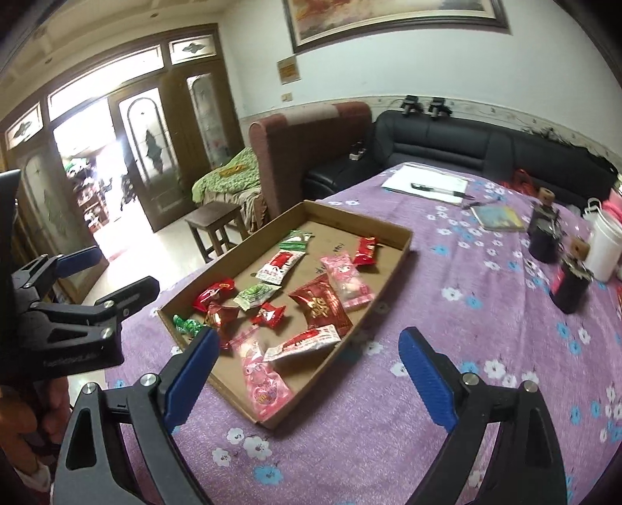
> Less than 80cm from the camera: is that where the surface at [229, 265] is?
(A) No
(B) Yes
B
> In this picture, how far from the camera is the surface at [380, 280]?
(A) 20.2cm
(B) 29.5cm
B
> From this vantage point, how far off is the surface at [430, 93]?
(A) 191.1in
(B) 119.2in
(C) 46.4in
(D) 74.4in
C
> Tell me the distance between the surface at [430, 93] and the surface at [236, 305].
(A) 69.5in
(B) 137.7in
A
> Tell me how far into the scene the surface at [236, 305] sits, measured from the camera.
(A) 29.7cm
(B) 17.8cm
A
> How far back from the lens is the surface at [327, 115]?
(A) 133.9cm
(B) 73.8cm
A
